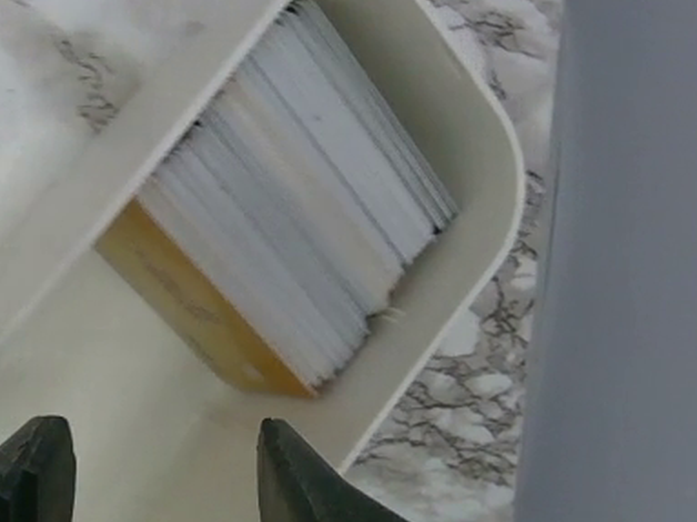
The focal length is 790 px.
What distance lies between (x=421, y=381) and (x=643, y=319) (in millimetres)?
116

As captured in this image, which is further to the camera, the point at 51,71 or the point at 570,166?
the point at 570,166

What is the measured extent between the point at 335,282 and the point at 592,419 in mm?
212

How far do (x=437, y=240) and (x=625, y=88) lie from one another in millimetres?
174

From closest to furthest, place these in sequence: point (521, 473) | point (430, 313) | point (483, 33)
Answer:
point (430, 313), point (483, 33), point (521, 473)

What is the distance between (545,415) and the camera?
394 mm

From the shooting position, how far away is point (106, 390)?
25.5 cm

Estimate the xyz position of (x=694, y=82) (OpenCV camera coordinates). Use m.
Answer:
(0.143, -0.074, 0.377)

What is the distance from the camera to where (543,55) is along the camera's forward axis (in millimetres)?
367

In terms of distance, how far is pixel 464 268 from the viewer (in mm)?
250

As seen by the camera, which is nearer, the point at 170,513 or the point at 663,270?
the point at 170,513

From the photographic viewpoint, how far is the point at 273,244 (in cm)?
23.3

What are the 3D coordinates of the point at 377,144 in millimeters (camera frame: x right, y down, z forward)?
(8, -35, 251)

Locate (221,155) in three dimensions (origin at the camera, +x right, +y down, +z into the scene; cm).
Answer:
(-3.6, -2.9, 22.2)

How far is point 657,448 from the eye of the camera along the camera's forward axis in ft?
1.246

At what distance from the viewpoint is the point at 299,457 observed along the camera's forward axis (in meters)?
0.116

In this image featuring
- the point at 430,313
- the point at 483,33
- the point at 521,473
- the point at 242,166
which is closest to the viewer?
the point at 242,166

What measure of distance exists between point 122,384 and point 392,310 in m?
0.093

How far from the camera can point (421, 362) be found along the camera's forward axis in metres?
0.231

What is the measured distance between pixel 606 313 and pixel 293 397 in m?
0.204

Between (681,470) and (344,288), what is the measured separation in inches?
8.15

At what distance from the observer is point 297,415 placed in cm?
24.7

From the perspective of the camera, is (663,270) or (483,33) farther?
(663,270)
